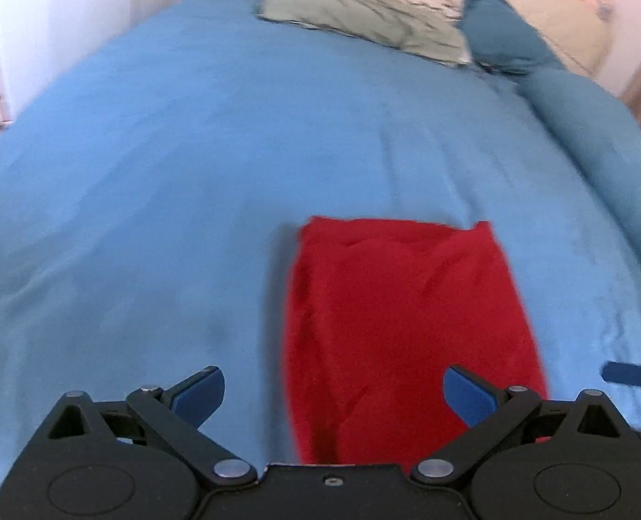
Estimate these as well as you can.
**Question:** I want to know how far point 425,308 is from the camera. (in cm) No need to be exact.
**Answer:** 28 centimetres

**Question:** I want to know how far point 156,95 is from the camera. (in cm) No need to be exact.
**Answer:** 41 centimetres

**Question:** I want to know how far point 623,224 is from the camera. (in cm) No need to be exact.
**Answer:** 53 centimetres

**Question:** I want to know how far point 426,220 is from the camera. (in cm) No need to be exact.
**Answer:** 36 centimetres

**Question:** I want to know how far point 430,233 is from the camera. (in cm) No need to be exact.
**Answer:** 34 centimetres

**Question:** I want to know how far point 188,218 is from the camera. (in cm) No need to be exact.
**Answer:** 29 centimetres

